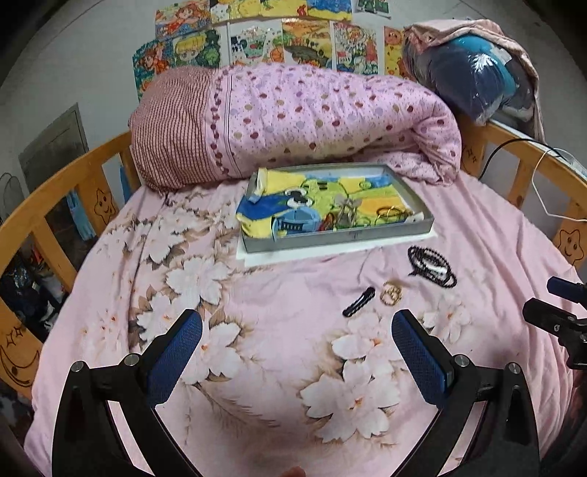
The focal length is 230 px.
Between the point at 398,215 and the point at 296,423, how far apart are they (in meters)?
0.400

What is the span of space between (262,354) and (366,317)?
138 mm

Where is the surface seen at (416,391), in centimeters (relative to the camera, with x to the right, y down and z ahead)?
(13.5, 15.9, 18.4)

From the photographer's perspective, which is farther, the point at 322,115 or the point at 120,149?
the point at 120,149

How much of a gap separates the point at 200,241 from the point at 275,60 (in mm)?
1060

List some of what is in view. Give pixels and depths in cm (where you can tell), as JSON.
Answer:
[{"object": "black hair clip", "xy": [359, 302], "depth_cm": 28.8}, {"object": "shallow grey tray", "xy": [338, 235], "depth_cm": 36.2}, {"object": "pink floral bedsheet", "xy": [257, 294], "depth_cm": 30.7}, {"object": "rolled pink dotted quilt", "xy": [294, 117], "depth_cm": 45.7}, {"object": "black bead necklace", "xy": [432, 265]}]

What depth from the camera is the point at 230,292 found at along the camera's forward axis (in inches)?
12.17

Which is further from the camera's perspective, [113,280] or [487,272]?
[113,280]

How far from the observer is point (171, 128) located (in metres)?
0.450

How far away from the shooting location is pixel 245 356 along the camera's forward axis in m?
0.235

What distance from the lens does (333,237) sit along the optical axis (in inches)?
14.34

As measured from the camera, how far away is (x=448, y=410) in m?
0.043

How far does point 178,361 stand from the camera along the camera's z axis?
0.251 feet

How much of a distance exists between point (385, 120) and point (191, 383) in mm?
608

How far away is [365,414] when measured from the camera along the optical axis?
0.575 ft

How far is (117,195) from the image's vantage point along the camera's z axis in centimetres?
111.3

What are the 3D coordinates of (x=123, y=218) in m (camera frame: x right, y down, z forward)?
(-0.416, -0.070, 0.430)

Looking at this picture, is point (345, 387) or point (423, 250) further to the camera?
point (423, 250)
